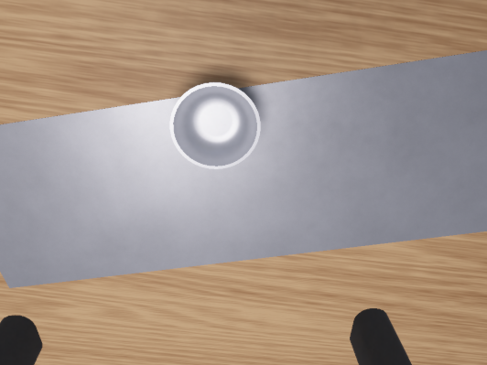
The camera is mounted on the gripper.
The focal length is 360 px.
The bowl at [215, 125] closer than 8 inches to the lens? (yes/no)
no
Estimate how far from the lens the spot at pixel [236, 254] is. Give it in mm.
431 millimeters or so.
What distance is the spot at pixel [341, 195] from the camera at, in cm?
Maybe 39.8 centimeters.
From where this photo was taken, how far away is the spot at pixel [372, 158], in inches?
14.9 inches from the camera.
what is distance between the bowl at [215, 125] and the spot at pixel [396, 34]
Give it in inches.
About 7.1 inches.
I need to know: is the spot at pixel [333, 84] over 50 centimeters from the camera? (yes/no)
no
